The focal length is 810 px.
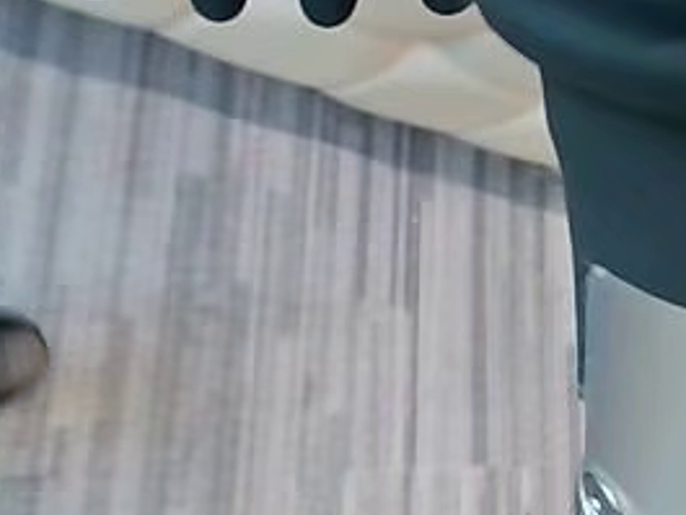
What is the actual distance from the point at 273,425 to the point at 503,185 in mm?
447

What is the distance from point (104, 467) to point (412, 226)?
42.6cm

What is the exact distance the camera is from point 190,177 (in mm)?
725

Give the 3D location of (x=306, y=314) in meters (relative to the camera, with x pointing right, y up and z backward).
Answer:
(-0.037, -0.055, -0.809)

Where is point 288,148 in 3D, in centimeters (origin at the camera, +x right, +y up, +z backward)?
(-5.5, 11.1, -80.5)

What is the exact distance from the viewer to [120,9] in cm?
59.1

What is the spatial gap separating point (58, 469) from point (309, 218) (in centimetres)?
33.3

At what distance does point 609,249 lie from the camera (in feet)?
0.210

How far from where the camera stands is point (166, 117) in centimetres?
71.2

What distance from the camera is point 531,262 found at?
1059mm

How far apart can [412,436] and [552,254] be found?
33.8 cm

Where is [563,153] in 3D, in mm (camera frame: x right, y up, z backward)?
(18, 9, -67)

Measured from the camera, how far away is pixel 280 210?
79.3 centimetres

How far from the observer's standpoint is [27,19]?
0.628 m

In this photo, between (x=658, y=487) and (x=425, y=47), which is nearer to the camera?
(x=658, y=487)

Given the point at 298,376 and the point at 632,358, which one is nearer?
the point at 632,358

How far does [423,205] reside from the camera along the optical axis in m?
0.931

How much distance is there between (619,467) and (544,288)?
1.024 metres

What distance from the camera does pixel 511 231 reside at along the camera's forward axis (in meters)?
1.034

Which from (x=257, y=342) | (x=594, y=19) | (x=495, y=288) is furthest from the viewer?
(x=495, y=288)

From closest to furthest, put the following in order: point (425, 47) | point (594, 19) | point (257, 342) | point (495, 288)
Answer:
1. point (594, 19)
2. point (425, 47)
3. point (257, 342)
4. point (495, 288)

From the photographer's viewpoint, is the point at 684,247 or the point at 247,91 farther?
the point at 247,91

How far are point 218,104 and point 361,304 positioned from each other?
259 mm
